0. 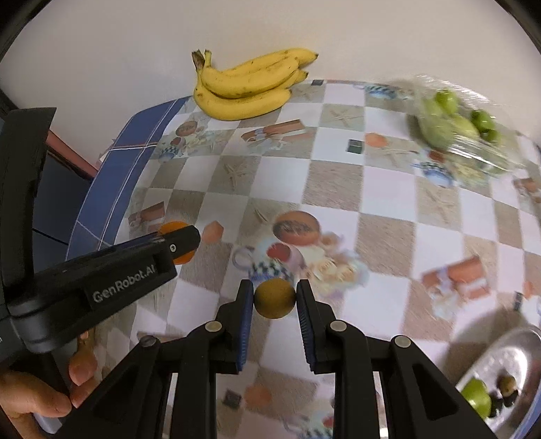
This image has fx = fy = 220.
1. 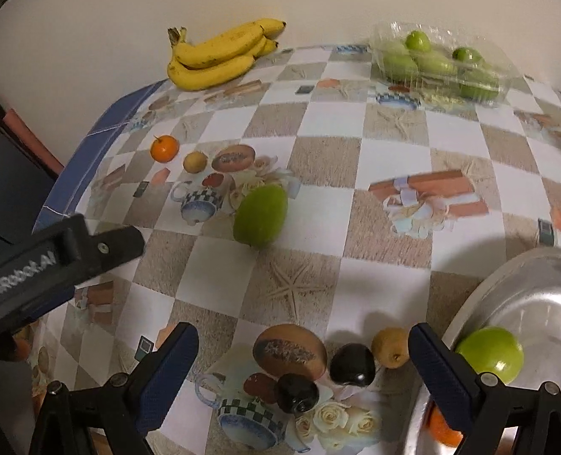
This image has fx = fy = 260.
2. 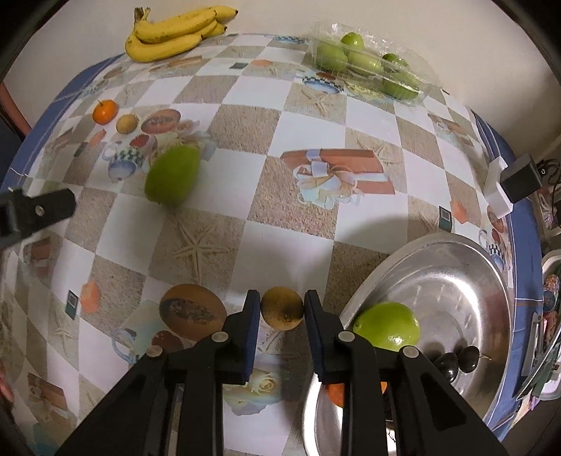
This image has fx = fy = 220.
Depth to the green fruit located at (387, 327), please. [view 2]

Roughly 10.7 cm.

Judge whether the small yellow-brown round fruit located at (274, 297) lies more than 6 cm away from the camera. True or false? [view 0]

True.

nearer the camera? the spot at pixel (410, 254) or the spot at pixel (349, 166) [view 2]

The spot at pixel (410, 254).

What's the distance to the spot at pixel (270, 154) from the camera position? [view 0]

Roughly 28.3 cm.

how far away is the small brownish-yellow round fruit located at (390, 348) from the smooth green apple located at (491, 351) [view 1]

Roughly 6.3 cm.

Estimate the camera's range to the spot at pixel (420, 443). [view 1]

Roughly 9.0 cm.

